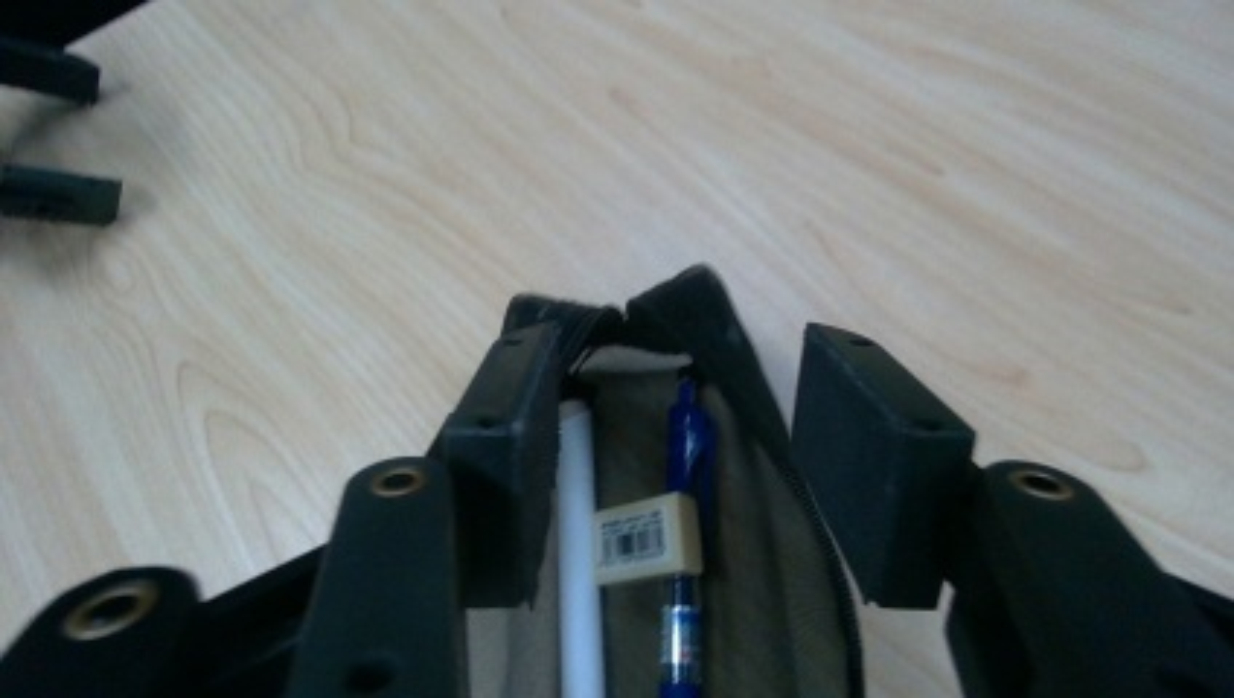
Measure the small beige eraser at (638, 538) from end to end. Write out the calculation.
Actual size ≈ 3.2 cm
Endpoints: (596, 544), (697, 532)
Size in the image = √((697 − 596)² + (544 − 532)²) = 102 px
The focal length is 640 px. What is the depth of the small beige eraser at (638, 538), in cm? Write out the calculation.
Distance = focal length × actual size ÷ size in the image = 640 × 3.2 ÷ 102 = 20.1 cm
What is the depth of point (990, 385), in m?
0.220
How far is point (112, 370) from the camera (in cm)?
25.9
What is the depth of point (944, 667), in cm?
18.3
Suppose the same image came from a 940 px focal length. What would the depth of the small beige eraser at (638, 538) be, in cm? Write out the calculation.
Distance = focal length × actual size ÷ size in the image = 940 × 3.2 ÷ 102 = 29.5 cm
